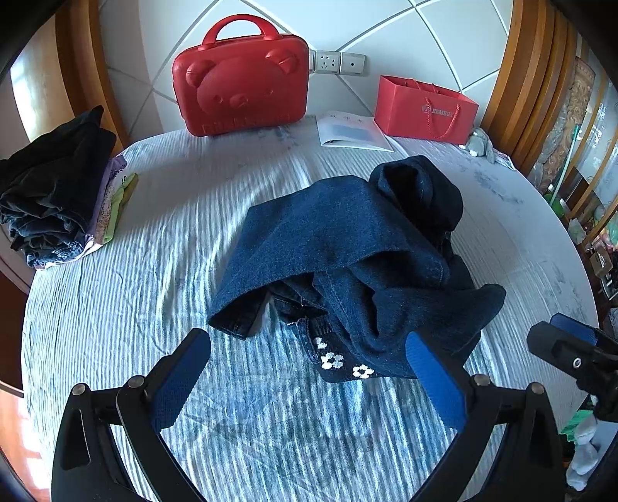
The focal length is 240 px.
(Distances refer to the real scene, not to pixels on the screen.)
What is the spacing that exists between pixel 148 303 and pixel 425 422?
0.380m

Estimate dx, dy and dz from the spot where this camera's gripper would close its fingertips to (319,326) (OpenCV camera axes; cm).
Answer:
(1.4, 2.7, 10.2)

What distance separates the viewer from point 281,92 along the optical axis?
0.421 meters

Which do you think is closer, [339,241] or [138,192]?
[339,241]

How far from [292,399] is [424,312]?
0.534 feet

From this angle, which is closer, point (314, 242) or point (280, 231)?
point (314, 242)

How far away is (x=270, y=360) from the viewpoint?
0.243 meters

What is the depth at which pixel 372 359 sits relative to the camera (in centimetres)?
14.9

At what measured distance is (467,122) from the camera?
0.464 metres

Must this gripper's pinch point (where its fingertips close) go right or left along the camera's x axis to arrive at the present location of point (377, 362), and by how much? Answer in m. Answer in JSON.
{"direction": "right", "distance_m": 0.049}

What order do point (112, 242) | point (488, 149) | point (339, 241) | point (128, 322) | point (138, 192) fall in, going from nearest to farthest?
point (339, 241) < point (128, 322) < point (112, 242) < point (138, 192) < point (488, 149)

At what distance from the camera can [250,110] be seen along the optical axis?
1.456 ft

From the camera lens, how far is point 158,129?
25.98 inches

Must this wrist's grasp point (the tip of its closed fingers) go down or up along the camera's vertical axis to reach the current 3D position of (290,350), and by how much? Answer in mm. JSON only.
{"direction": "down", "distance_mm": 60}

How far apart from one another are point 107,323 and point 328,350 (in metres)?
0.311

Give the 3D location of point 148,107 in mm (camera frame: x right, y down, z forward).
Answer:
(-561, -555, 575)

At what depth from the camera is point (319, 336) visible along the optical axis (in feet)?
0.749

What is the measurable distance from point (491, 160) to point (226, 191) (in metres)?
0.745

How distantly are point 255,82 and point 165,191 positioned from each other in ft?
0.947

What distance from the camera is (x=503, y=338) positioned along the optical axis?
25.4 cm

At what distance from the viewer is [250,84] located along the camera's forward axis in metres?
0.385

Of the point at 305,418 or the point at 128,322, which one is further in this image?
the point at 128,322

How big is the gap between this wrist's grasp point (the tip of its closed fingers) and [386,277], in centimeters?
6.7

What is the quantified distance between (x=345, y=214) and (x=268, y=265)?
0.254ft

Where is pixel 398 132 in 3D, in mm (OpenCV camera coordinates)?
(236, -338, 515)

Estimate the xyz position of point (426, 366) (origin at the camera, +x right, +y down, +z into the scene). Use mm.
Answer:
(52, 44, 87)

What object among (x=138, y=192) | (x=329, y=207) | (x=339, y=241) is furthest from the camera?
(x=138, y=192)
